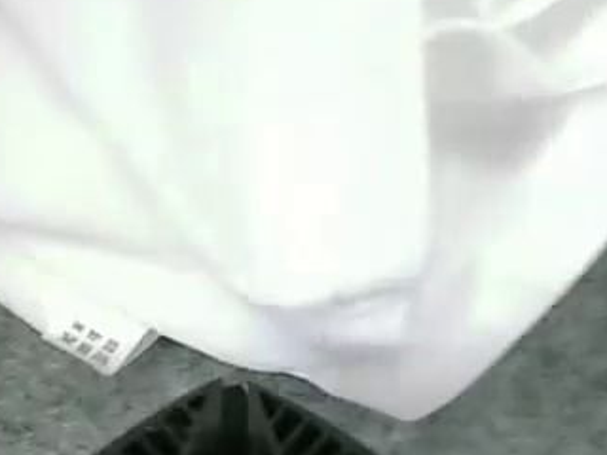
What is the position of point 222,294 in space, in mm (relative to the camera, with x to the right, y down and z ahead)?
(-15, 12, 156)

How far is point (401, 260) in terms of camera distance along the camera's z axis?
0.146 m

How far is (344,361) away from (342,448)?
4.3cm

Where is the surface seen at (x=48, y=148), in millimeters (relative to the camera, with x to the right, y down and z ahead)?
(-44, -13, 150)

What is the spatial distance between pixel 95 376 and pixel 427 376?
0.068 meters

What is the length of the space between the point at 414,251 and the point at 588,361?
5.4cm

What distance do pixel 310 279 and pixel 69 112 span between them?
0.050 metres

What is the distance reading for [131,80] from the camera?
0.473 feet

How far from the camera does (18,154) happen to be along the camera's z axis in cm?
14.9

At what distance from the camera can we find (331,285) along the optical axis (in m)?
0.145

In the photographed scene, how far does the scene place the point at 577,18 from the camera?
14.3 centimetres

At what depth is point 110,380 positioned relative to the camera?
0.175m

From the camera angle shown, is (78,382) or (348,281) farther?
(78,382)

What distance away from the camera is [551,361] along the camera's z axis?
17.4 cm

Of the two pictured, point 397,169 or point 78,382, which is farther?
point 78,382

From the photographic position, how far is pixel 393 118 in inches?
5.65

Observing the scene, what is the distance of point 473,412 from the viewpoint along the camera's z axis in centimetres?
17.8

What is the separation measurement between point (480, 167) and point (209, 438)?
0.067 meters

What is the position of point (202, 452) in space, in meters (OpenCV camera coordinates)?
(-0.014, 0.031, 0.115)
